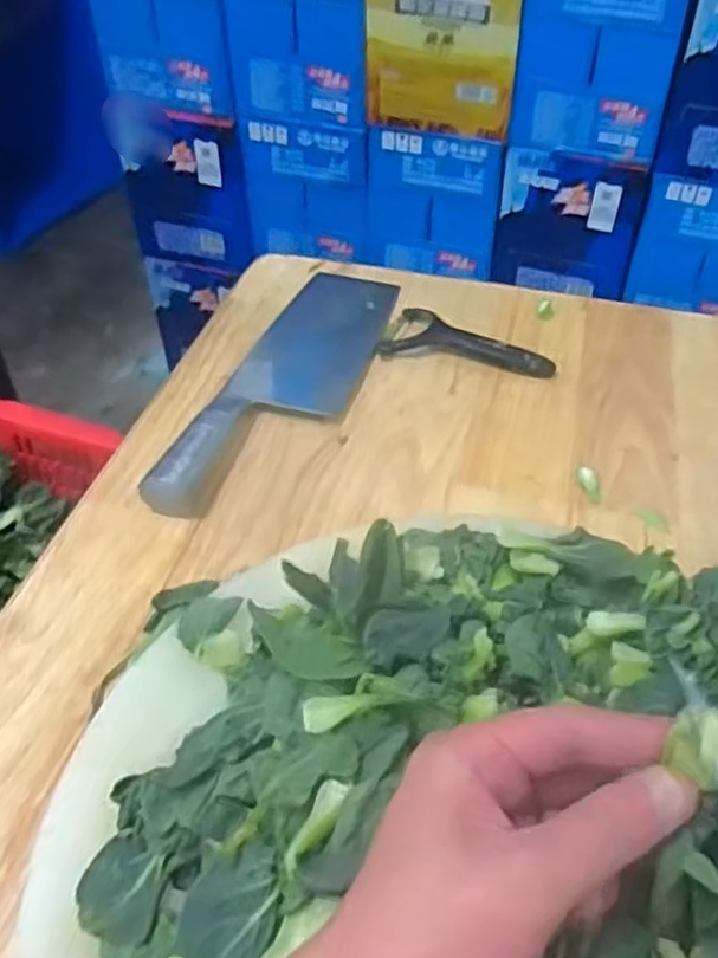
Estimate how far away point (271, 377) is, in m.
0.615
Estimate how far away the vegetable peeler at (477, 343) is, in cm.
67.4
